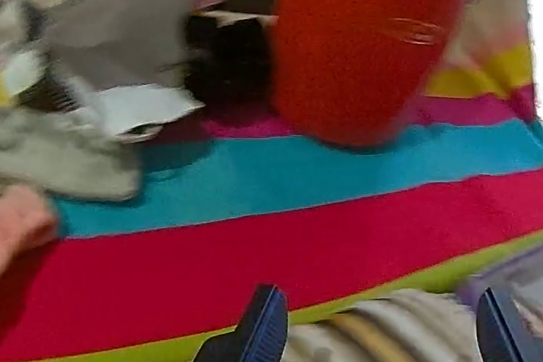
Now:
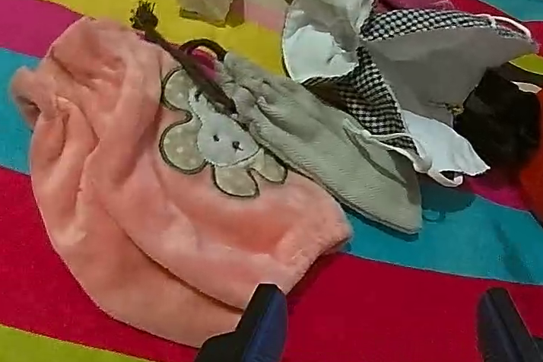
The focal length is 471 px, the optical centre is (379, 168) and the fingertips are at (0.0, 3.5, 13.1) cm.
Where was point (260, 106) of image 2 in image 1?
out of view
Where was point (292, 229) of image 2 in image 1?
out of view
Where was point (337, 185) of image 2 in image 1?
[46, 180]
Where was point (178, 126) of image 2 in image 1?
out of view
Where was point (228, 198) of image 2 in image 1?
out of view
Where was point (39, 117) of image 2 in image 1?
out of view
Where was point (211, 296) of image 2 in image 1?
out of view
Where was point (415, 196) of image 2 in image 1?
[130, 162]
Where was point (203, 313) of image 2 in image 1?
out of view
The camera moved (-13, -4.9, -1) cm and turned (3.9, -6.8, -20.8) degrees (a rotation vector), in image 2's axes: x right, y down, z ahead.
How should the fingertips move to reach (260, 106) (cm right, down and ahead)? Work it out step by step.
Same point in image 1: out of view, so can't triangulate
Estimated depth ≈ 22.8 cm
Right of the camera ≈ -5.9 cm
Down from the camera ≈ -3.1 cm
Offset = (right, down, depth) − fingertips = (-5.9, -3.1, 22.8) − (0.0, 3.5, 13.1) = (-5.9, -6.6, 9.7) cm
If I closed now, would that point be between the fingertips? no
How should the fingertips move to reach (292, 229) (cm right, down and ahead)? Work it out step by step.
Same point in image 1: out of view, so can't triangulate
Estimated depth ≈ 20.4 cm
Right of the camera = (x − centre x) × depth ÷ focal length = (292 − 379) × 20.4 ÷ 471 = -3.8 cm
Down from the camera = (y − centre y) × depth ÷ focal length = (229 − 168) × 20.4 ÷ 471 = 2.6 cm
Offset = (right, down, depth) − fingertips = (-3.8, 2.6, 20.4) − (0.0, 3.5, 13.1) = (-3.8, -0.9, 7.3) cm
If I closed now, would that point be between the fingertips? no
